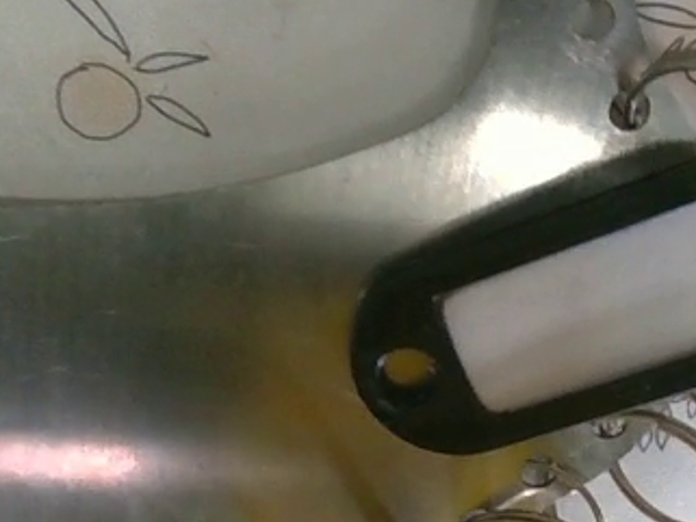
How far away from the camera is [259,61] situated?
0.089 meters

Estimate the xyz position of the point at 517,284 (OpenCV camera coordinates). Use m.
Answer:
(0.017, 0.002, 0.083)

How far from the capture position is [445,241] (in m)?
0.089

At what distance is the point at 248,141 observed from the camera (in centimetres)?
9.1

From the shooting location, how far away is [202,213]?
3.55 inches

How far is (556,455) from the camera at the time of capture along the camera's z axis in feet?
0.312

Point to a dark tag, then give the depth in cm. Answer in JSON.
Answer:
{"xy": [599, 302], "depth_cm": 8.2}

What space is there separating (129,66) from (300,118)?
0.059 ft

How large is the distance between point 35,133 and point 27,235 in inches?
0.42

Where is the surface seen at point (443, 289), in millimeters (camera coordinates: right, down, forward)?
(10, 3, 84)

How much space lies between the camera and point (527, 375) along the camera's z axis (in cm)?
8.5

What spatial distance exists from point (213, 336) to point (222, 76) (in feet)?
0.090

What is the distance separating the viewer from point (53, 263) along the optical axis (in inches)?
3.60

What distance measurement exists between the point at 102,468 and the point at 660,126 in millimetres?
72

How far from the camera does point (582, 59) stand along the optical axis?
3.42 inches
